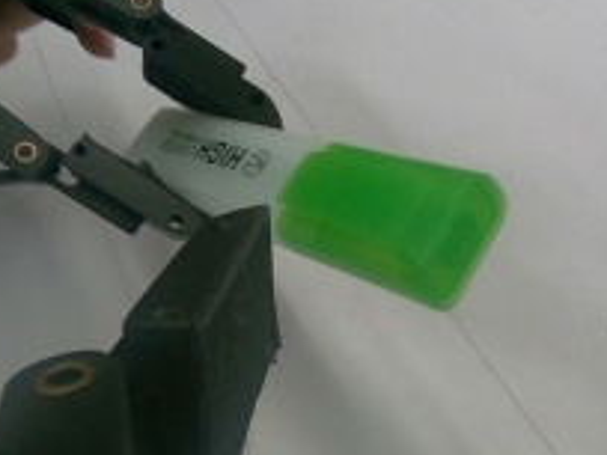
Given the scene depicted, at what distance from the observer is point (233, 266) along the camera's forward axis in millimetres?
82

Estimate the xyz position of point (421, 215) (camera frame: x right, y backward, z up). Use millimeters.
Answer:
(21, -112, 2)

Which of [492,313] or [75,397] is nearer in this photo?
[75,397]

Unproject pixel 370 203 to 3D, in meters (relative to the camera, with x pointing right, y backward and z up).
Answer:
(0.013, -0.119, 0.004)

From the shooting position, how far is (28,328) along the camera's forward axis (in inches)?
9.78

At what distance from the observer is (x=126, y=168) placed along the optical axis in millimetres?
156

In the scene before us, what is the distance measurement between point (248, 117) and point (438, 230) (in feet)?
0.244

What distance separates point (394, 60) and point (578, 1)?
0.296 feet

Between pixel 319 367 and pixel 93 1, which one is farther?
pixel 319 367

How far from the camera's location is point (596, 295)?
19.7 cm

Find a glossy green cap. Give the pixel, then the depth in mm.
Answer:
(394, 221), 114 mm

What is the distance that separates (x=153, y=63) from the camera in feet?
0.547

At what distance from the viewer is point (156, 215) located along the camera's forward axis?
0.517ft

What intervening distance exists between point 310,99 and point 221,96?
12.4cm

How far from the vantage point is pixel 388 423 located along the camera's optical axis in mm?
192

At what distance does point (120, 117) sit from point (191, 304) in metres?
0.253

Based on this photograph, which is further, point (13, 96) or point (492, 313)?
point (13, 96)

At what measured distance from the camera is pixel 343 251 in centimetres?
12.3
